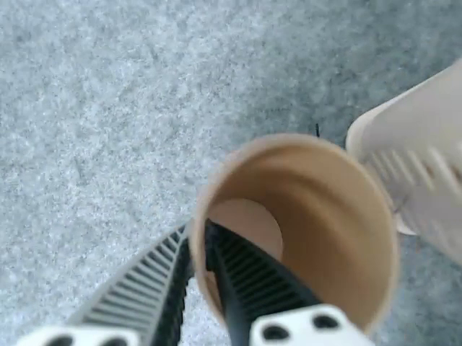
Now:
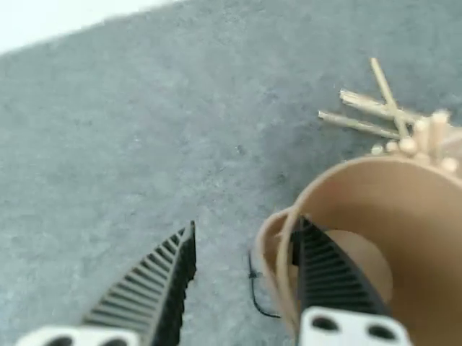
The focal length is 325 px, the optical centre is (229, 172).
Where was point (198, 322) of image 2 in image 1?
hidden
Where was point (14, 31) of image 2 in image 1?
out of view
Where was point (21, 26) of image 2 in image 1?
out of view
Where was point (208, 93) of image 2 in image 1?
out of view
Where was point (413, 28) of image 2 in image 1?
out of view
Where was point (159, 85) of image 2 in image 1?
out of view
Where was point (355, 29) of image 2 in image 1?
out of view
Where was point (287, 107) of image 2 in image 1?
out of view
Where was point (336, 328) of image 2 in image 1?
on the gripper
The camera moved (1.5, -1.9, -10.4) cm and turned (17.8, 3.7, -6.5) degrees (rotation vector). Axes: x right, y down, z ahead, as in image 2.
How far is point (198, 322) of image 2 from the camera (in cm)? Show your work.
In image 1: hidden, so can't triangulate
Depth ≈ 28.3 cm
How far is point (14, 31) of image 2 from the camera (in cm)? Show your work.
In image 1: out of view, so can't triangulate
Depth ≈ 41.7 cm
